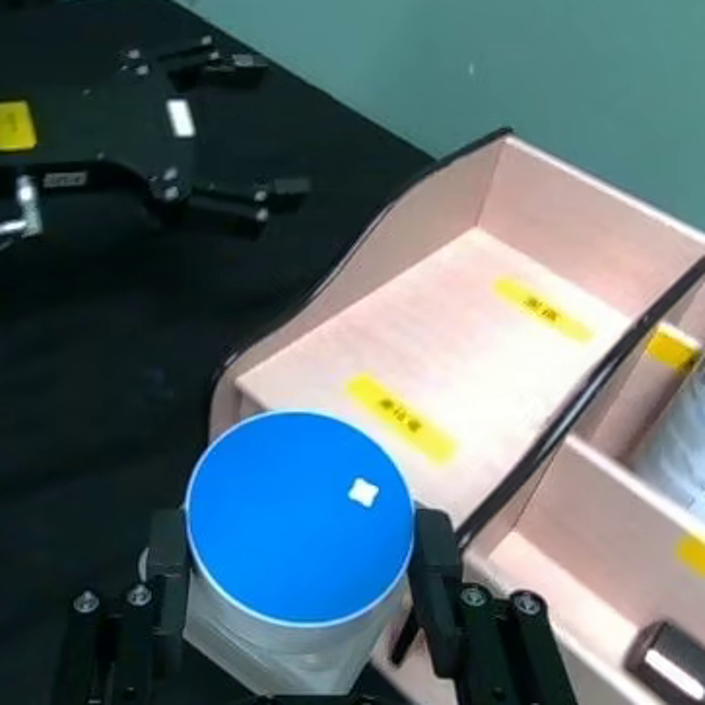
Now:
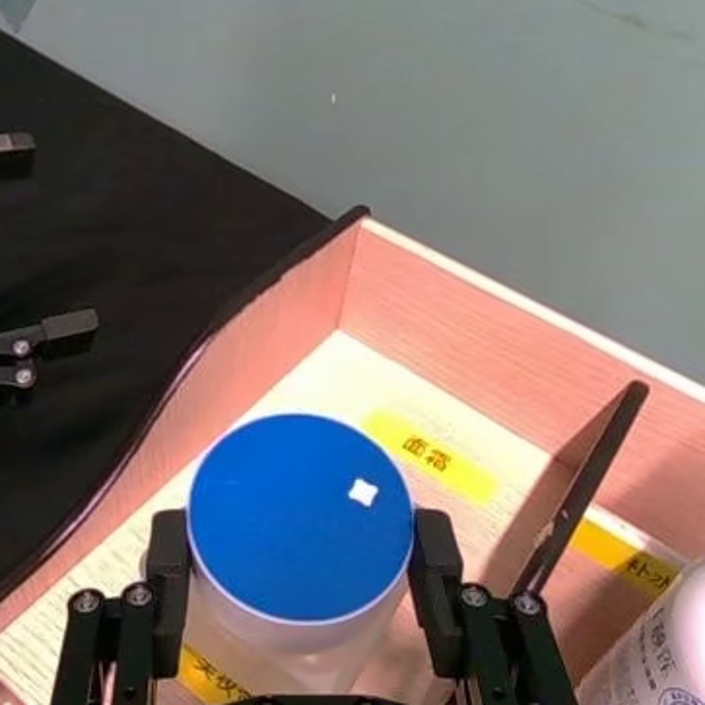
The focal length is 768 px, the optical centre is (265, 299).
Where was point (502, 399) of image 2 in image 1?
[601, 277]
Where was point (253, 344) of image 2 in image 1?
[423, 212]
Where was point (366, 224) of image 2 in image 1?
[509, 140]
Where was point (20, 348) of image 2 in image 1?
[259, 196]
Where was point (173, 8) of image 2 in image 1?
out of view
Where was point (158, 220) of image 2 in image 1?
[314, 161]
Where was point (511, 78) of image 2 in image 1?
[628, 54]
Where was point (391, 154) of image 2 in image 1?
[517, 117]
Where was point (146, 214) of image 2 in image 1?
[304, 155]
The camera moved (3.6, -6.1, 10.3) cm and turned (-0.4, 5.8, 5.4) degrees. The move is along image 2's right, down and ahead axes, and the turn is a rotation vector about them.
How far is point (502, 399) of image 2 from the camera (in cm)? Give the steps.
Match in image 1: (601, 277)
Lens distortion: small
Without the rotation = (601, 277) rotated by (0.4, -5.8, -5.4) degrees = (509, 246)
Disparity in y = 246 - 399 = -153 px
Pixels from centre = 246 - 299 = -53 px
Depth = (focal length * move down - pixels from centre * move ahead) / disparity = (768 * (-6.1) - (-53) * 10.3) / (-153) = (-4684.8 - (-545.9)) / (-153) = -4138.9 / (-153) = 27.1 cm
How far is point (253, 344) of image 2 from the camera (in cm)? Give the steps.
Match in image 1: (423, 212)
Lens distortion: small
Without the rotation = (423, 212) rotated by (0.4, -5.8, -5.4) degrees = (335, 197)
Disparity in y = 197 - 344 = -147 px
Pixels from centre = 197 - 299 = -102 px
Depth = (focal length * move down - pixels from centre * move ahead) / disparity = (768 * (-6.1) - (-102) * 10.3) / (-147) = (-4684.8 - (-1050.6)) / (-147) = -3634.2 / (-147) = 24.7 cm
